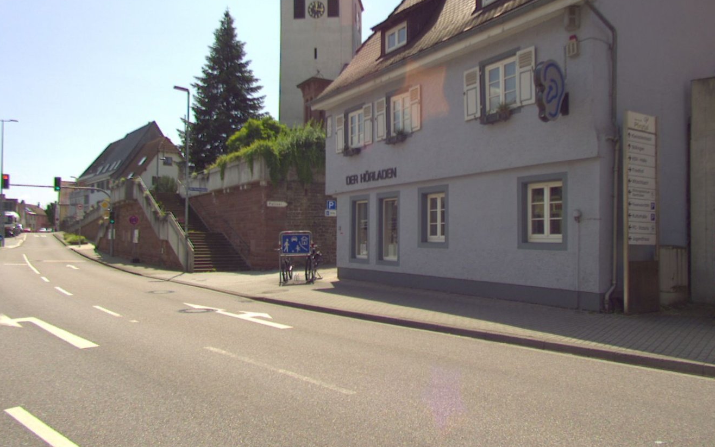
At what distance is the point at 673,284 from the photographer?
991 centimetres

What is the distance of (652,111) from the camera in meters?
10.5

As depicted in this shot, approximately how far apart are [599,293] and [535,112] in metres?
3.62

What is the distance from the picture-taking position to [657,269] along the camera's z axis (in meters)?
9.59

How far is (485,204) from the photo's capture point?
1202cm

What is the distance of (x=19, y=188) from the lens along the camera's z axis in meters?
39.4

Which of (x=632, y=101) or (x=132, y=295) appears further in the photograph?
(x=132, y=295)

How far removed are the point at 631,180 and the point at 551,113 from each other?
1939mm

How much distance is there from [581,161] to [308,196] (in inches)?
663

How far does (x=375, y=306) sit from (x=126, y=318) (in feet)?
16.4

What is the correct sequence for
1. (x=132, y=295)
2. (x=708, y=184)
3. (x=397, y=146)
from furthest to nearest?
1. (x=132, y=295)
2. (x=397, y=146)
3. (x=708, y=184)

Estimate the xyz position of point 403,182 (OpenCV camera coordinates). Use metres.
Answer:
(1.24, -1.07, 14.50)

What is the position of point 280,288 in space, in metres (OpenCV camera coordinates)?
(-2.32, 1.92, 16.44)

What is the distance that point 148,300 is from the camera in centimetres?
1431

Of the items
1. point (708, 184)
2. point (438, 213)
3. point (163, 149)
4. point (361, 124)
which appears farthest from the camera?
point (163, 149)

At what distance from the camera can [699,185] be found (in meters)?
10.8

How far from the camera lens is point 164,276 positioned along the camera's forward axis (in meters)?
24.5

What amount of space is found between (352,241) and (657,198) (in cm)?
925

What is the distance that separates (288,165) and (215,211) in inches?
302

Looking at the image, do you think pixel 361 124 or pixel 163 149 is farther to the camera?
pixel 163 149

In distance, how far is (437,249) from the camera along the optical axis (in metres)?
13.5

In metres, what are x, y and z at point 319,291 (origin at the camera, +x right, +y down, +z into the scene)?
(-1.04, 1.84, 14.97)

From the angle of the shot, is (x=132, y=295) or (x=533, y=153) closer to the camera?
(x=533, y=153)
